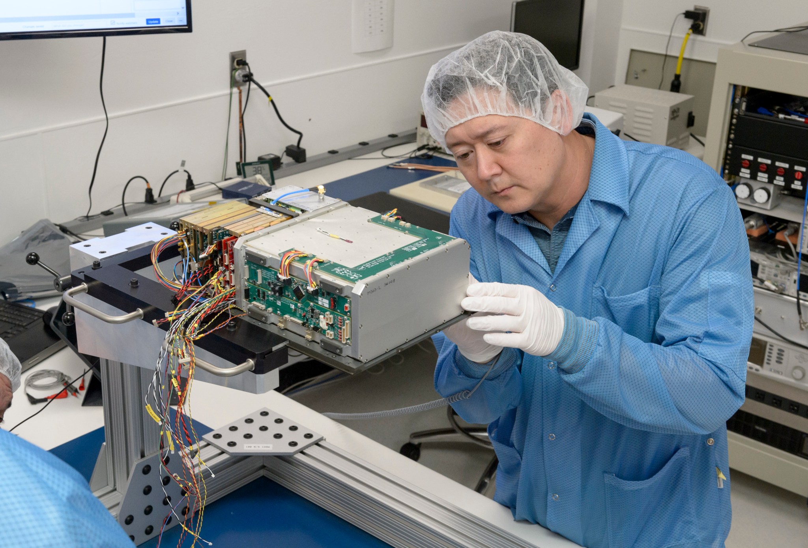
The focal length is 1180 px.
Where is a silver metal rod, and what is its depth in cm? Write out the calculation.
Location: (93, 310)
Opposite edges: (62, 294), (139, 318)
Apparent size = √((139 - 62)² + (318 - 294)²) = 81 px
Actual size ≈ 12.1 cm
Distance from the camera = focal length × actual size / apparent size = 1180 × 12.1 / 81 = 176.3 cm
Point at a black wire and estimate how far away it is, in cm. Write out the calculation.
Location: (105, 130)
Opposite edges: (87, 217), (105, 36)
Apparent size = √((105 - 87)² + (217 - 36)²) = 182 px
Actual size ≈ 45.8 cm
Distance from the camera = focal length × actual size / apparent size = 1180 × 45.8 / 182 = 296.9 cm
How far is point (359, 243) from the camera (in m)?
1.715
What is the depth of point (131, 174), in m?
3.193
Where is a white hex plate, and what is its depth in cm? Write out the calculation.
Location: (262, 435)
Opposite edges: (202, 436), (322, 436)
Apparent size = 322 - 202 = 120 px
Actual size ≈ 22.1 cm
Distance from the camera = focal length × actual size / apparent size = 1180 × 22.1 / 120 = 217.3 cm
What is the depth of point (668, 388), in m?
1.777
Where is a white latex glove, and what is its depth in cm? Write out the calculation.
Location: (515, 317)
Opposite edges: (465, 297), (561, 335)
Apparent size = √((561 - 465)² + (335 - 297)²) = 103 px
Actual size ≈ 15.4 cm
Distance from the camera = focal length × actual size / apparent size = 1180 × 15.4 / 103 = 176.4 cm
